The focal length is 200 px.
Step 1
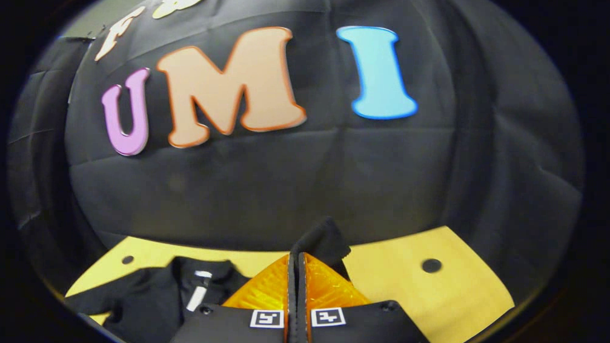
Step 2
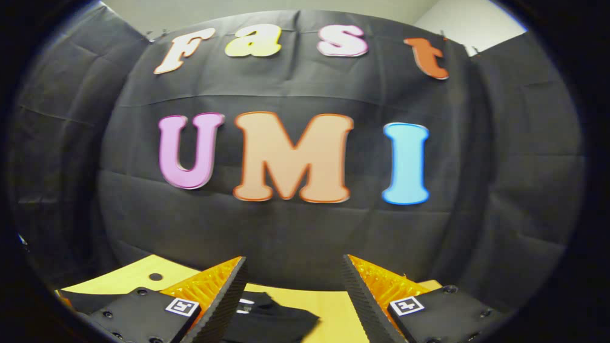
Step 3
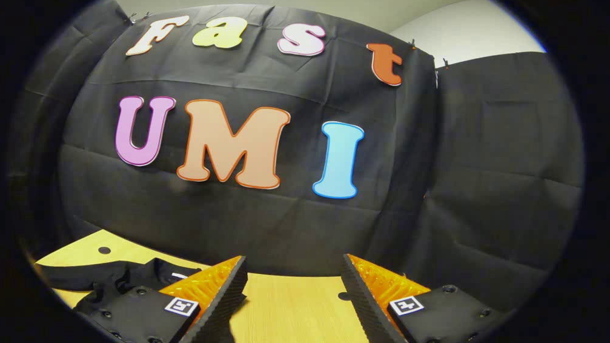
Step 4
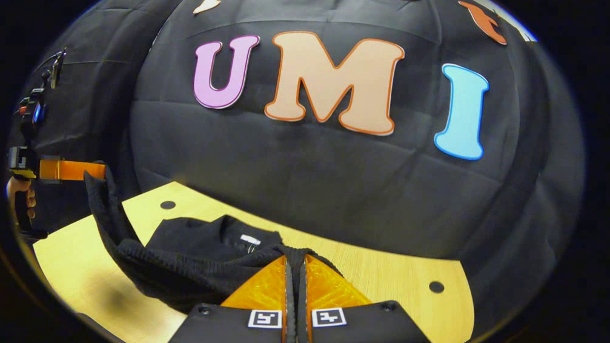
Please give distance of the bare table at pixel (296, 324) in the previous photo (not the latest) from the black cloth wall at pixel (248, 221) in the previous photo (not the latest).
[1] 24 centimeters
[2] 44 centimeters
[2] 44 centimeters
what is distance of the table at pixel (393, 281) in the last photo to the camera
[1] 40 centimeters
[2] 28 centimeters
[1] 40 centimeters
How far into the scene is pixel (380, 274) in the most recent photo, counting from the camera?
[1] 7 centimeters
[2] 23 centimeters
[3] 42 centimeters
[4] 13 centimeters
[3] 42 centimeters
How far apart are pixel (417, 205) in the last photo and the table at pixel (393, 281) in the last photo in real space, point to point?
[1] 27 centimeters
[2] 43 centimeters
[1] 27 centimeters
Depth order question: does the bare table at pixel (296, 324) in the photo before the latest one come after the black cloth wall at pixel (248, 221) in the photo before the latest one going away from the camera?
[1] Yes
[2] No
[2] No
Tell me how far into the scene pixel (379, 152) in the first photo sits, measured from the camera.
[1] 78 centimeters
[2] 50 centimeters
[2] 50 centimeters
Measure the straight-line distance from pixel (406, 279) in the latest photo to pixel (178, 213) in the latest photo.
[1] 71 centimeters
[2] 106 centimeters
[1] 71 centimeters
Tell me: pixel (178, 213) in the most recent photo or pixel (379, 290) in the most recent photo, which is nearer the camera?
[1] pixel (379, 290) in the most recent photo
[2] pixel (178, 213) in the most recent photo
[1] pixel (379, 290) in the most recent photo
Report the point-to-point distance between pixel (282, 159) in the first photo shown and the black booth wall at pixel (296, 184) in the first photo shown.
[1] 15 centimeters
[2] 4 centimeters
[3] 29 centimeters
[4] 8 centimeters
[4] 8 centimeters
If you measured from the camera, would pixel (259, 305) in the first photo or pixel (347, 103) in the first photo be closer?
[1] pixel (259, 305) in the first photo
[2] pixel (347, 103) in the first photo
[1] pixel (259, 305) in the first photo
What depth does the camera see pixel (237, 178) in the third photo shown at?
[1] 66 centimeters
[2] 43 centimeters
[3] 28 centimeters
[1] 66 centimeters
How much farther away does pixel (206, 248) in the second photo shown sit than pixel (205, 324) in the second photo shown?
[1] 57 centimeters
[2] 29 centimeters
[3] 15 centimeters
[1] 57 centimeters
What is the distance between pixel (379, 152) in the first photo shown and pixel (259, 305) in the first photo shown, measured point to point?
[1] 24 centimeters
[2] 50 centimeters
[2] 50 centimeters
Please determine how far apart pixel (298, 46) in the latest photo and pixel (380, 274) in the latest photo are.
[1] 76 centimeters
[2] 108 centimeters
[1] 76 centimeters
